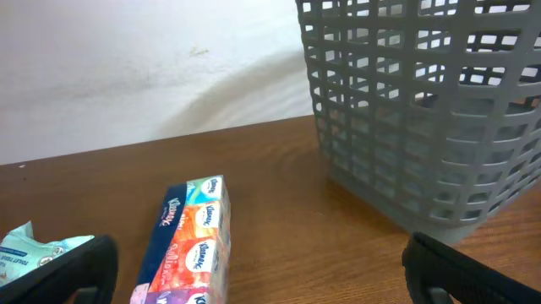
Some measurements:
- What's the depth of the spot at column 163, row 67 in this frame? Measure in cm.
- 54.4 centimetres
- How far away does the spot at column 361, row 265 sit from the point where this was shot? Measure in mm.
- 287 millimetres
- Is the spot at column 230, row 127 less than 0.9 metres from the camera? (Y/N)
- Y
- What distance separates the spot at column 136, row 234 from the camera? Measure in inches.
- 14.3 inches
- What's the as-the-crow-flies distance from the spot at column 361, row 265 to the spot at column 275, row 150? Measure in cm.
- 27.6 centimetres
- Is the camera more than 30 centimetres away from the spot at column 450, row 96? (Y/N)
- N
